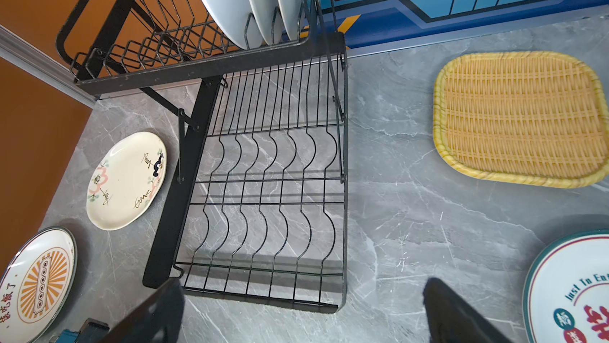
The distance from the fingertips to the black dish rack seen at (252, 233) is 33.2cm.
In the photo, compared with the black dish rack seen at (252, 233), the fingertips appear lower.
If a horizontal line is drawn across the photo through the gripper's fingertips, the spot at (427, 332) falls below it.
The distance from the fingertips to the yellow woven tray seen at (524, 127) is 41.6cm.
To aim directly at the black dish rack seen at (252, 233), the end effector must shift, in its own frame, down.
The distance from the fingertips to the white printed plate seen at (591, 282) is 37.7cm.
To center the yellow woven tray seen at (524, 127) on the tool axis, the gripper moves 31.5cm right and 3.7cm down.
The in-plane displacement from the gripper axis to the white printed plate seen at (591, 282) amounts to 32.1cm right and 15.4cm down.
